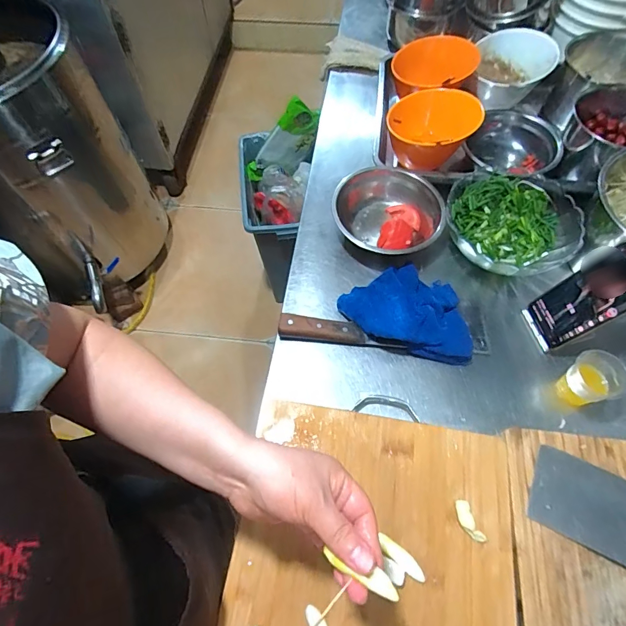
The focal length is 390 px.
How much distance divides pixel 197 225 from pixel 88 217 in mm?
400

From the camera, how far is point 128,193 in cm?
153.1

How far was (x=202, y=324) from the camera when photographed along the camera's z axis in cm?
155.4

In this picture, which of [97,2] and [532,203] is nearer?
[532,203]

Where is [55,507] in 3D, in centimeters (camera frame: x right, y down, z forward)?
(-12.7, 9.6, 19.5)

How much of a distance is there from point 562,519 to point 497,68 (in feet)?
2.663

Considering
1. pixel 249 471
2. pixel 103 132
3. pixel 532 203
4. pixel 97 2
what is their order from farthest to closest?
pixel 103 132, pixel 97 2, pixel 532 203, pixel 249 471

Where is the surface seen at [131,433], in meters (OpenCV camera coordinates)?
(-0.148, 0.099, 0.323)

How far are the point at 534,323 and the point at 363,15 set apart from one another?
80.1 cm

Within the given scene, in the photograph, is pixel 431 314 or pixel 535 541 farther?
pixel 431 314

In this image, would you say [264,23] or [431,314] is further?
[264,23]

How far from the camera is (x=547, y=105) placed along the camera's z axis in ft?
2.663

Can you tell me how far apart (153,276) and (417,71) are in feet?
3.865

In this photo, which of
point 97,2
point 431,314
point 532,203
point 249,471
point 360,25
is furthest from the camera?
point 97,2

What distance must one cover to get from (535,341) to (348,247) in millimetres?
306

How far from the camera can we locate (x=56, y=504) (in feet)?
0.642

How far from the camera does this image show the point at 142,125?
151.4 centimetres

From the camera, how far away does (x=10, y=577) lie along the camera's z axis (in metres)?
0.170

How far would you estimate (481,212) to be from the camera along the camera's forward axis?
0.619 m

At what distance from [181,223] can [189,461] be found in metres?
1.495

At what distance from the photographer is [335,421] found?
0.485m

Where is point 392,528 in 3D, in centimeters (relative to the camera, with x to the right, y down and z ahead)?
(8.7, 23.6, 43.2)

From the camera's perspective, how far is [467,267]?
0.624m
